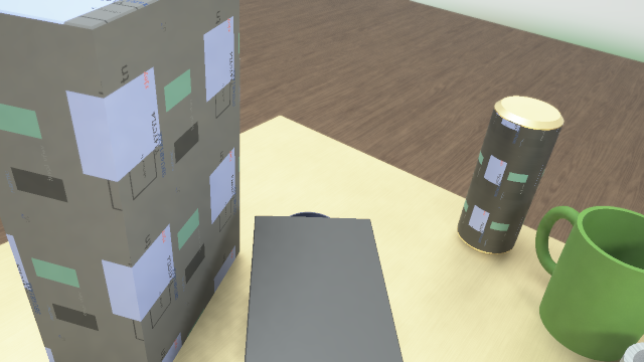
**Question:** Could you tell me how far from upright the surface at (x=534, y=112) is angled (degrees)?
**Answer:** 90°

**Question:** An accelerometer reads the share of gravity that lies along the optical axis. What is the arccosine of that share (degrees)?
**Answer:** 56°

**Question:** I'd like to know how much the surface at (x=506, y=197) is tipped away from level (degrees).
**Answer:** 90°

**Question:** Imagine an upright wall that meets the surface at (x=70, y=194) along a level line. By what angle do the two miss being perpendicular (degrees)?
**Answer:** 90°

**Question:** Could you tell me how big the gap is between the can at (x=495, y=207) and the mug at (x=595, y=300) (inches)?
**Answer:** 0.6 inches

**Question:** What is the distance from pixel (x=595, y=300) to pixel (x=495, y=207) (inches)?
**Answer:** 4.2 inches

